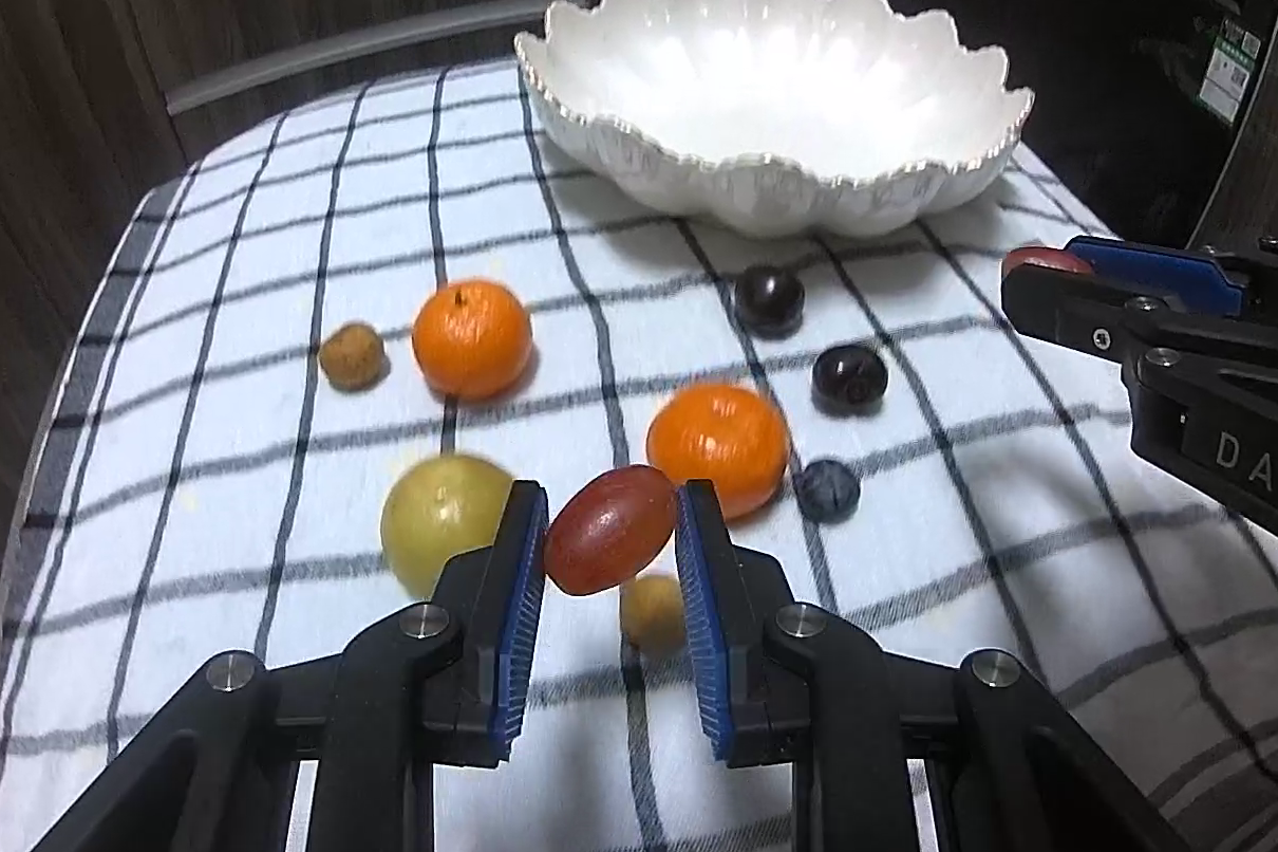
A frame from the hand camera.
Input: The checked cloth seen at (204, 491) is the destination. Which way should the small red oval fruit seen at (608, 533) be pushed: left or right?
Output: Left.
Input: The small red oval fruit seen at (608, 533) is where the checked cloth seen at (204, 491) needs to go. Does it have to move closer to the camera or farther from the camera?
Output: Closer.
